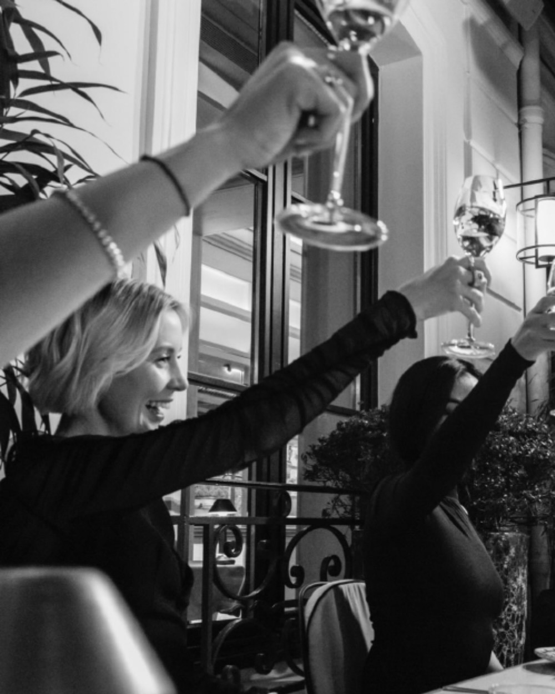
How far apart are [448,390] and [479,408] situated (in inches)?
12.3

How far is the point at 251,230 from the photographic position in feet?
11.1

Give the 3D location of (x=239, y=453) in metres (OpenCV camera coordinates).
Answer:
(-0.05, 0.14, 1.21)

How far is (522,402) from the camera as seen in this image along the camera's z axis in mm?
4973

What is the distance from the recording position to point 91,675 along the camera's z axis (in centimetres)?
22

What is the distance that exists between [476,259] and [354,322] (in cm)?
23

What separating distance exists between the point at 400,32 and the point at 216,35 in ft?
4.06

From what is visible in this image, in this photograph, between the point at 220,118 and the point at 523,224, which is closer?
the point at 220,118

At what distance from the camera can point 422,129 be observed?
427cm

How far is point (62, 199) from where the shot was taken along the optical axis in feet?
1.57

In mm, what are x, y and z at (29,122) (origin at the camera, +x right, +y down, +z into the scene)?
(-568, -514, 2084)

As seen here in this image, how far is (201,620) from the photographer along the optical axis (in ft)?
7.76

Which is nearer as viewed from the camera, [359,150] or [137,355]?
[137,355]

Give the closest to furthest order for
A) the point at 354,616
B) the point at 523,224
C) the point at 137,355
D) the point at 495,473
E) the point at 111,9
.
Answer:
1. the point at 137,355
2. the point at 354,616
3. the point at 111,9
4. the point at 495,473
5. the point at 523,224

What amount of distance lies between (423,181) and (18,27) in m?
2.54

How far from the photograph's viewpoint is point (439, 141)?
4.36 metres

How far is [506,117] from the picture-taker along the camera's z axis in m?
5.22

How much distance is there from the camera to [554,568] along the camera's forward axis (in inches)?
170

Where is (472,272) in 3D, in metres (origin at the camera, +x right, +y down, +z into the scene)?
(0.25, -0.10, 1.19)

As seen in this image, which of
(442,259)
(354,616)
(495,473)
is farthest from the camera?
(442,259)

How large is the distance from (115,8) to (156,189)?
208 centimetres

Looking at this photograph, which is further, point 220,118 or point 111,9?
point 111,9

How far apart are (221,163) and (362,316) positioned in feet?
2.31
